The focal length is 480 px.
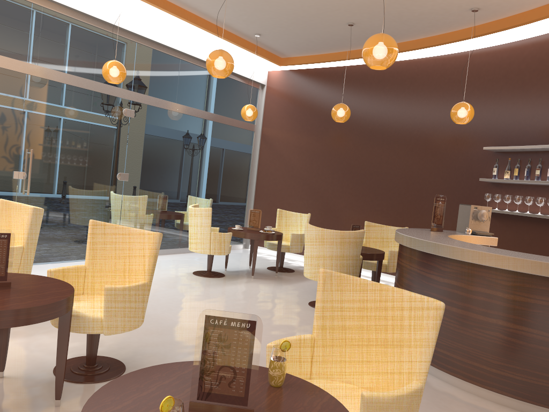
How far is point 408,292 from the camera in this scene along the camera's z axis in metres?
2.30

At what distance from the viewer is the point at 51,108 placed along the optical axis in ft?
21.0

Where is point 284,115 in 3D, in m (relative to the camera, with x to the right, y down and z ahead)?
(0.20, -1.87, 9.77)

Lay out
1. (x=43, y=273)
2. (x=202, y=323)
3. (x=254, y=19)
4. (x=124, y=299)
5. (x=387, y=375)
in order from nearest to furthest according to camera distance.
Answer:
(x=202, y=323) → (x=387, y=375) → (x=124, y=299) → (x=43, y=273) → (x=254, y=19)

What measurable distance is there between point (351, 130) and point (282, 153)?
161cm

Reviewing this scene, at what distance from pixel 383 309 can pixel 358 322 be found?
0.49ft

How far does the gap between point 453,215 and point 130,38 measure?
223 inches

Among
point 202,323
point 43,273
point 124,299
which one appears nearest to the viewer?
point 202,323

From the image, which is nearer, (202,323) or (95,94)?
(202,323)

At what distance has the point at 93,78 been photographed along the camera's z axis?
6.85m

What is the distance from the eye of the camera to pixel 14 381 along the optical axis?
3.05 meters

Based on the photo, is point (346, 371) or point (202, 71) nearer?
point (346, 371)

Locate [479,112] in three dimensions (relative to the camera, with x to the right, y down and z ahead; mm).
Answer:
(3065, -1394, 7124)

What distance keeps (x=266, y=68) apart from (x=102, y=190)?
455cm

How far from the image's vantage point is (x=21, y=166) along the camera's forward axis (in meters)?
6.17

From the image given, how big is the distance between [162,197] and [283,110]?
323 centimetres

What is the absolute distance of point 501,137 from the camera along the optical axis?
678cm

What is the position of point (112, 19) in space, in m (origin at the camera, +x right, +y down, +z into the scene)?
(-2.35, -2.70, 6.90)

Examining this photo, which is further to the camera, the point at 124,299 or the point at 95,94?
the point at 95,94

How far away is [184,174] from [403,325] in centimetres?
675

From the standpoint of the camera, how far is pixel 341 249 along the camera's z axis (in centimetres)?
550

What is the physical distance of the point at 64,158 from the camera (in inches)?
261

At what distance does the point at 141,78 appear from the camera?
7547 millimetres
